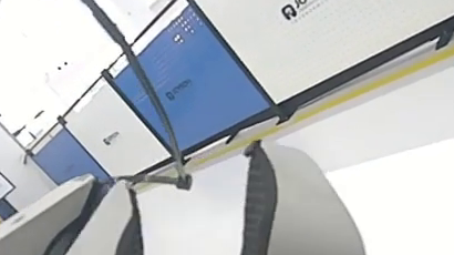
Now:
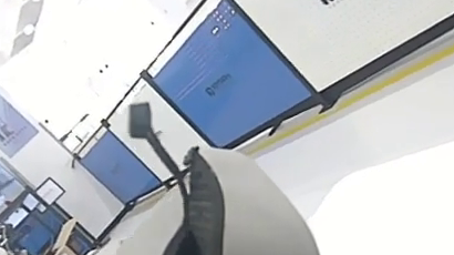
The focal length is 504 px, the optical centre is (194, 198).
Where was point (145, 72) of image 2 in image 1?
[106, 72]
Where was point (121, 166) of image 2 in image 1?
[75, 165]
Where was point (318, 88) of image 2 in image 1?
[276, 100]
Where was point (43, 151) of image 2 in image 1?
out of view
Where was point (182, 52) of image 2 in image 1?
[144, 55]
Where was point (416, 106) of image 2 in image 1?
[368, 124]
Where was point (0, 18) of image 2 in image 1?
out of view
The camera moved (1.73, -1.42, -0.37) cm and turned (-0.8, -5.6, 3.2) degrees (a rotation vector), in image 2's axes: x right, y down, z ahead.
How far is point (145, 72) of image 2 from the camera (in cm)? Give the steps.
In image 1: (106, 72)
Lens distortion: small
Without the rotation = (106, 72) rotated by (0.8, 5.6, -3.2) degrees = (149, 70)
Shift in x = 149 - 145 = 4 px, too small to triangulate
Estimated depth: about 388.4 cm
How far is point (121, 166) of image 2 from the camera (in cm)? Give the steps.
In image 1: (75, 165)
Lens distortion: small
Without the rotation = (75, 165) rotated by (0.8, 5.6, -3.2) degrees = (124, 164)
Shift in x = 124 - 121 = 3 px, too small to triangulate
Estimated depth: about 482.9 cm
